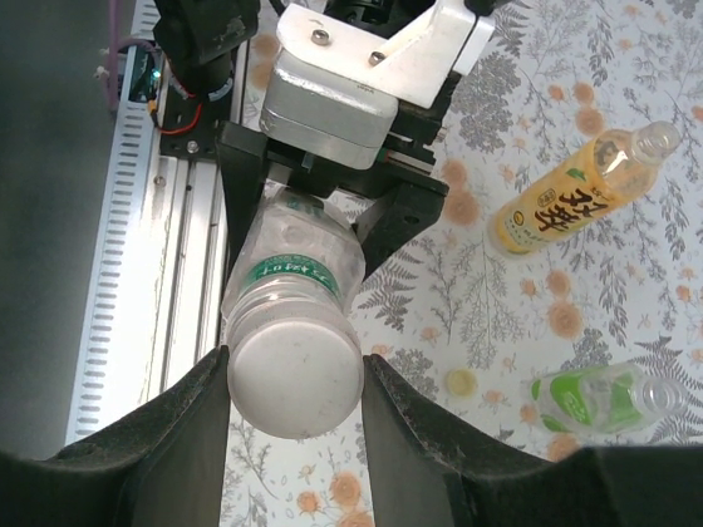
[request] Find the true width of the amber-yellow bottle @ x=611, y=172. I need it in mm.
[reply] Around 58 millimetres
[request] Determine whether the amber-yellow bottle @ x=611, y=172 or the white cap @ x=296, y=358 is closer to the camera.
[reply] The white cap
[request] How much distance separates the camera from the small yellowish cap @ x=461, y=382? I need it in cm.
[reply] Around 52.2 centimetres
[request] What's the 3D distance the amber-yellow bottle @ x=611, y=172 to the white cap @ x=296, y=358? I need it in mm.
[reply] Around 370 millimetres
